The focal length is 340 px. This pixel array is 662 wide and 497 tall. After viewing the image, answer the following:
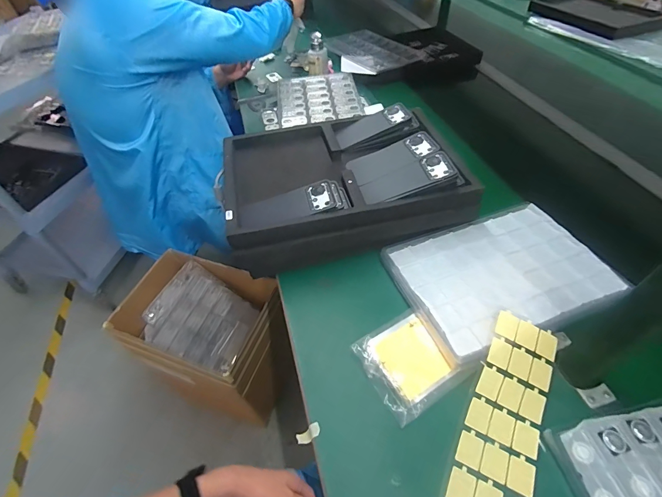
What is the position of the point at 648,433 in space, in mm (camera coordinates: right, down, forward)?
(382, 223, 407)

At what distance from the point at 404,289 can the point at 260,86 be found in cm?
87.4

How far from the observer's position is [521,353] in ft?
1.485

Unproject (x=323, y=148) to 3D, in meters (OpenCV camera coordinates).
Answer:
(-0.016, -0.202, 0.687)

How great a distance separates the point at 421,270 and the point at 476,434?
23.8cm

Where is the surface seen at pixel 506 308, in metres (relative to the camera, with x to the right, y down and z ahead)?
(0.254, 0.087, 0.491)

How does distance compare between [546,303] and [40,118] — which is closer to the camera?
[546,303]

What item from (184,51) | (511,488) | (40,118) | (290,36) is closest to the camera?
(511,488)

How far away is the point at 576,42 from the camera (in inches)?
49.45

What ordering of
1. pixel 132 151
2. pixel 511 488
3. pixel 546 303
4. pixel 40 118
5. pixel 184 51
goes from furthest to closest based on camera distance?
pixel 40 118 > pixel 132 151 > pixel 184 51 > pixel 546 303 > pixel 511 488

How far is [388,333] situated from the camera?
1.619ft

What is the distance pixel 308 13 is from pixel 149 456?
1.738m

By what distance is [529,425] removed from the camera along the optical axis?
0.420 metres

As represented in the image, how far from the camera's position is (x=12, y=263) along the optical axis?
1.477 m

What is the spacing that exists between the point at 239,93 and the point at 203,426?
3.666 feet

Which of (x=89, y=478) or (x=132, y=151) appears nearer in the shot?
(x=132, y=151)

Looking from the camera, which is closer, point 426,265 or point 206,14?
point 426,265

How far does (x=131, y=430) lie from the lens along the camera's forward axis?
1150 mm

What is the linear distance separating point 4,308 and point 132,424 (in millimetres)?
1003

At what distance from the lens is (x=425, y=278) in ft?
1.771

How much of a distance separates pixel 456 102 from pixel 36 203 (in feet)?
5.003

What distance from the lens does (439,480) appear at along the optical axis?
0.387 metres

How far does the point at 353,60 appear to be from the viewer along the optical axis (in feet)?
3.630
